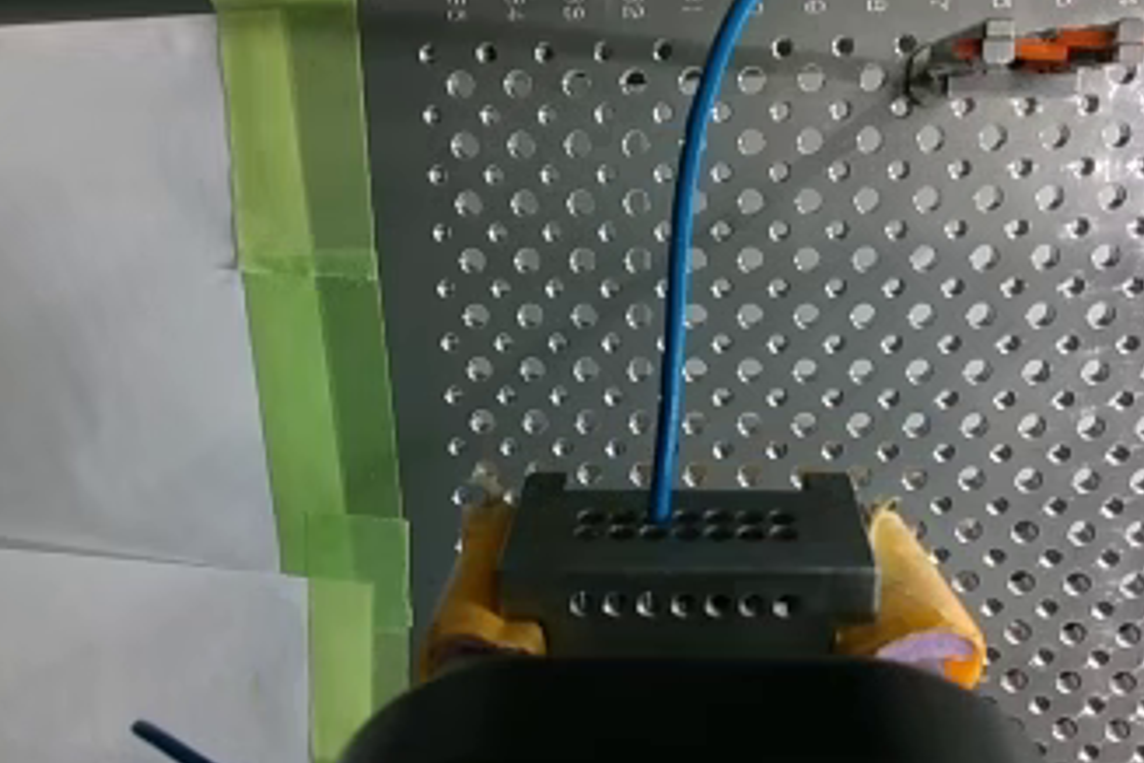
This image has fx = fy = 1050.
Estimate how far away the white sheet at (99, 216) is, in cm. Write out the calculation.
Real size ≈ 20.0 cm
Edges: (99, 22), (99, 551)
Size in pixels = 551 − 22 = 529 px
Distance from the camera = focal length × real size / size in pixels = 1050 × 20.0 / 529 = 39.7 cm
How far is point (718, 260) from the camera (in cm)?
37.0
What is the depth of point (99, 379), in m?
0.402
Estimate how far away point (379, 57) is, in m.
0.362
